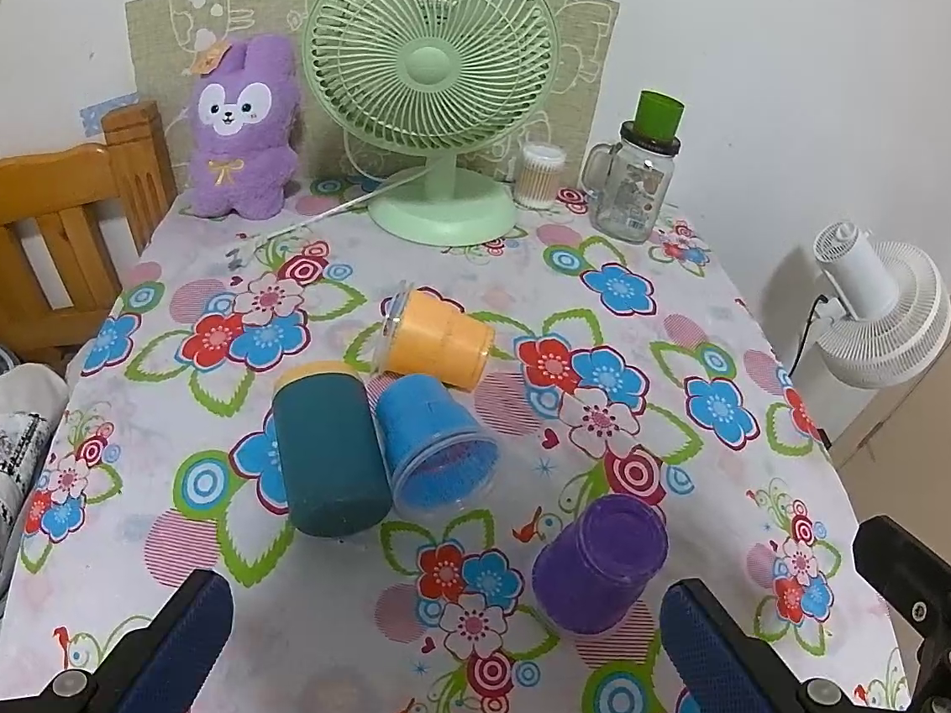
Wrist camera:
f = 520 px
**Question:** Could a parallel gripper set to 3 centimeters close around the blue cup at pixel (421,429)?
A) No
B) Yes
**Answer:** A

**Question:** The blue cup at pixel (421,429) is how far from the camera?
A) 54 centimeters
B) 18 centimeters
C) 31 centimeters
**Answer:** C

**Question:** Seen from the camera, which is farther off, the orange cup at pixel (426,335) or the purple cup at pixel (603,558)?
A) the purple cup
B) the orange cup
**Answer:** B

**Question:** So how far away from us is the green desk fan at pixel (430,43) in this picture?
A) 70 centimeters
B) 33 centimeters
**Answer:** B

